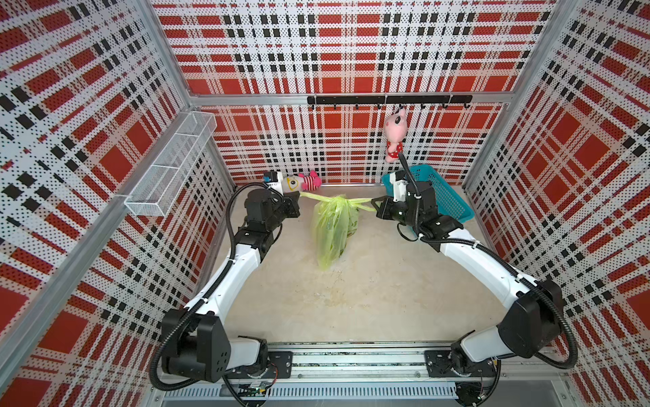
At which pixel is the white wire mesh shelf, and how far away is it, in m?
(154, 195), 0.695 m
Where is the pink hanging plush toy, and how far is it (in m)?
(395, 125), 0.929 m
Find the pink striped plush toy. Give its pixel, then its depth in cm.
(310, 183), 116.6 cm
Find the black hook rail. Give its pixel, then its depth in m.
(445, 101), 0.905 m
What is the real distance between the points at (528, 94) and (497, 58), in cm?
17.5
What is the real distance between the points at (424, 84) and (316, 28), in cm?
41.2
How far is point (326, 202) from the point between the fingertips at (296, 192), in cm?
10.2
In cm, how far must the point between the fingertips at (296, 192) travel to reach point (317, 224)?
12.9
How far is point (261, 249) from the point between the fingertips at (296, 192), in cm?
27.0
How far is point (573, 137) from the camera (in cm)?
70.6
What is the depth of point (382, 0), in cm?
71.3
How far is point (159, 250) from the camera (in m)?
0.785
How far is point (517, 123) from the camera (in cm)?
92.8
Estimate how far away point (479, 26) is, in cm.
75.8
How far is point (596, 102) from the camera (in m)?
0.642
